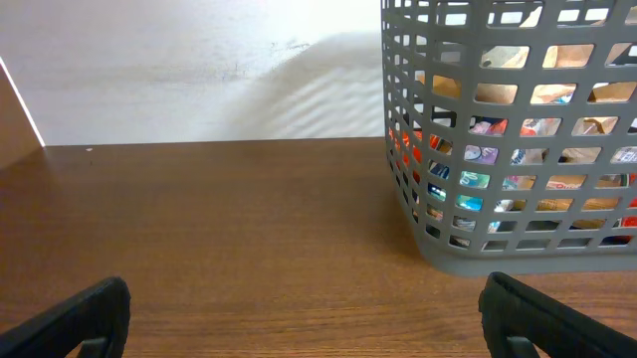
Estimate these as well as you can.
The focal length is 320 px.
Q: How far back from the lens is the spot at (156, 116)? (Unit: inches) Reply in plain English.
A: The camera is separated from the spot at (156, 116) by 24.1 inches.
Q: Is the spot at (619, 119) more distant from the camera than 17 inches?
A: no
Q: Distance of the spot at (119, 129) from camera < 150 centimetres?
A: yes
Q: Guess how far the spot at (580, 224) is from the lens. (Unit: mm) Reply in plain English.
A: Looking through the camera, the spot at (580, 224) is about 281 millimetres away.
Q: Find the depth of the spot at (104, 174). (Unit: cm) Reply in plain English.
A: The depth of the spot at (104, 174) is 53.1 centimetres.
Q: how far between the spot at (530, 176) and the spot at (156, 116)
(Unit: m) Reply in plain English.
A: Taking depth into account, the spot at (530, 176) and the spot at (156, 116) are 0.607 metres apart.
